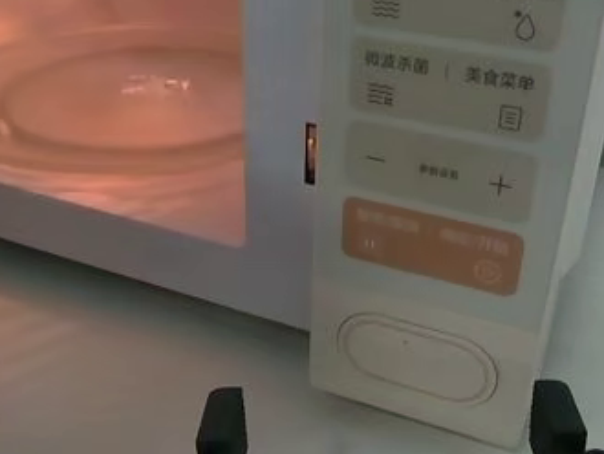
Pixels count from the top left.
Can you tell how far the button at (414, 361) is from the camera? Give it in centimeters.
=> Somewhere near 25.3 centimeters.
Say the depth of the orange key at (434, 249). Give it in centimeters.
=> Depth: 22.7 centimeters.
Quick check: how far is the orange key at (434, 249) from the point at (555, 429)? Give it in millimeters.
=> 81 millimeters
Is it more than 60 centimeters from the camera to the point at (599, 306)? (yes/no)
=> no
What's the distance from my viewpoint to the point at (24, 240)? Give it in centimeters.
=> About 36.2 centimeters.
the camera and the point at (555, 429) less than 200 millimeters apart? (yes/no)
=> yes
